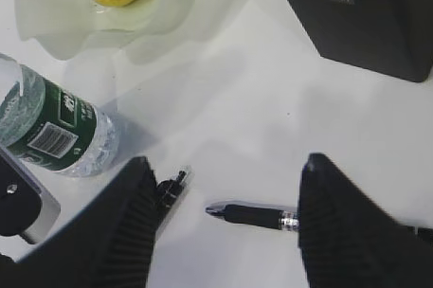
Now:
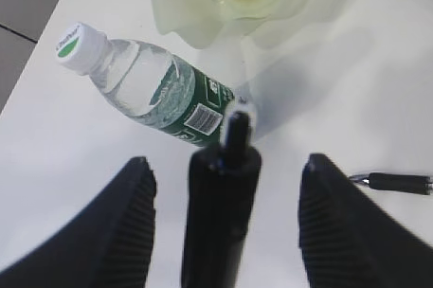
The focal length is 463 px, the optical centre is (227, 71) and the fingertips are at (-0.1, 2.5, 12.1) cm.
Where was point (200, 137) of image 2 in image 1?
[49, 160]
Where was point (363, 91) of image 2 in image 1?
[230, 116]
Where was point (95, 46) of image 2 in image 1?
out of view
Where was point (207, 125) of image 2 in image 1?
[57, 147]
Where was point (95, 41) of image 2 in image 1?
out of view
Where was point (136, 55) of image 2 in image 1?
out of view
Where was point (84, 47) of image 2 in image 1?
out of view
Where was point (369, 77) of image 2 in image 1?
[237, 102]
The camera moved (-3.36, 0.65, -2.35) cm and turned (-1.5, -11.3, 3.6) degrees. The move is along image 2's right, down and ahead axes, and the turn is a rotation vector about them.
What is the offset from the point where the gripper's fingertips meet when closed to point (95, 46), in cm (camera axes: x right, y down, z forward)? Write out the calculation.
In image 1: out of view, so can't triangulate
Depth ≈ 31.2 cm
Right of the camera = (x - centre x) * depth / focal length = (95 - 227) * 31.2 / 463 = -8.9 cm
Down from the camera = (y - centre y) * depth / focal length = (46 - 71) * 31.2 / 463 = -1.7 cm
Offset = (right, down, depth) - fingertips = (-8.9, -1.7, 31.2) - (-0.1, 2.5, 12.1) = (-8.8, -4.2, 19.1) cm
Between the fingers? no
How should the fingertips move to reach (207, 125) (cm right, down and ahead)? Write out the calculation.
In image 1: (57, 147)
Lens distortion: small
Corrected for the turn = (57, 147) rotated by (1.5, 11.3, -3.6) degrees = (160, 138)
Parallax in x = 160 - 207 = -47 px
Pixels from centre = 160 - 227 = -67 px
Depth = (focal length * move right - pixels from centre * move ahead) / parallax = (463 * (-3.36) - (-67) * (-2.35)) / (-47) = (-1555.68 - 157.45) / (-47) = -1713.13 / (-47) = 36.4 cm
Right of the camera = (x - centre x) * depth / focal length = (207 - 227) * 36.4 / 463 = -1.6 cm
Down from the camera = (y - centre y) * depth / focal length = (125 - 71) * 36.4 / 463 = 4.2 cm
Offset = (right, down, depth) - fingertips = (-1.6, 4.2, 36.4) - (-0.1, 2.5, 12.1) = (-1.5, 1.7, 24.3) cm
Between the fingers? no
